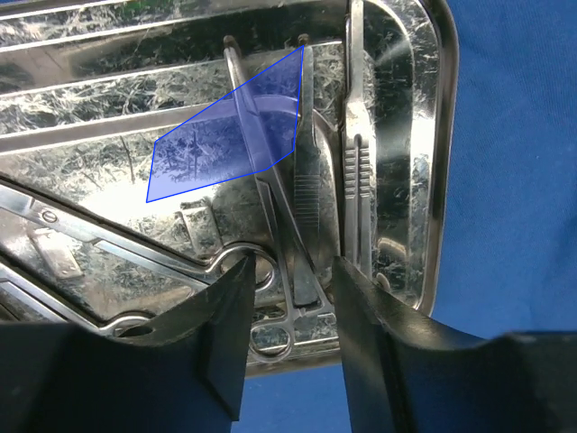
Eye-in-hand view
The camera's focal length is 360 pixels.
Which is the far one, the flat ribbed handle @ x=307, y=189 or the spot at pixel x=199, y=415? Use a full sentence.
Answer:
Between the flat ribbed handle @ x=307, y=189 and the spot at pixel x=199, y=415, the more distant from the lens is the flat ribbed handle @ x=307, y=189.
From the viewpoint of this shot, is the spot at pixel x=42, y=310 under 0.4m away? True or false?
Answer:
True
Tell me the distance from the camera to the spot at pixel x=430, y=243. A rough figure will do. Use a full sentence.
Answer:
From the lens, the spot at pixel x=430, y=243 is about 0.15m away.
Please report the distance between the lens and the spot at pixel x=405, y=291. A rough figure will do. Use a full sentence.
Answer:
In camera coordinates, the spot at pixel x=405, y=291 has a depth of 0.17m.
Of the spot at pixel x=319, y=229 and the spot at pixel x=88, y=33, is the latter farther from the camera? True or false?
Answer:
False
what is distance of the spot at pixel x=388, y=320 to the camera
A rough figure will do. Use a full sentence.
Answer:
In this image, the depth of the spot at pixel x=388, y=320 is roughly 0.08m.
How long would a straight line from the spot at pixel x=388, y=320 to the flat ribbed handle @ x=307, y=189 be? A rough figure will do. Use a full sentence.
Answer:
The spot at pixel x=388, y=320 and the flat ribbed handle @ x=307, y=189 are 0.07m apart.
